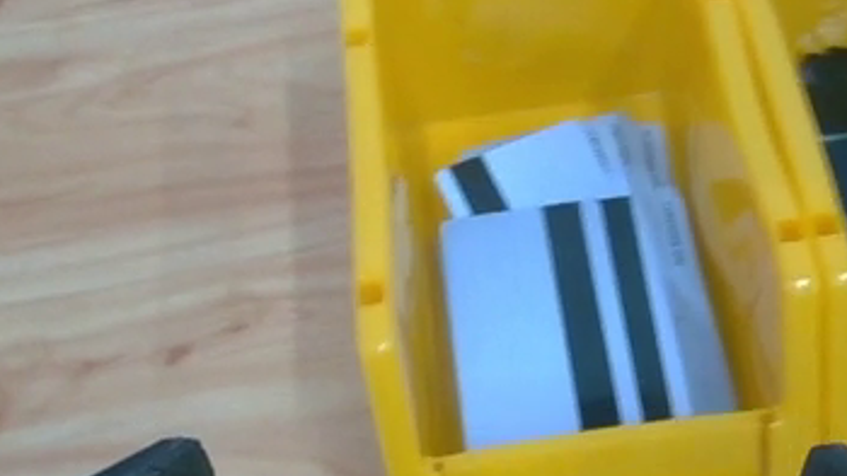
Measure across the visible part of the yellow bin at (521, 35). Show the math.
True size ≈ 11.8 cm
Edge pixels: (357, 257), (792, 202)
Apparent size = sqrt((792 - 357)^2 + (257 - 202)^2) = 438 px
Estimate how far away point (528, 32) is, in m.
0.359
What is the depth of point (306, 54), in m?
0.417
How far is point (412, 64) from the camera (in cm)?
36.4
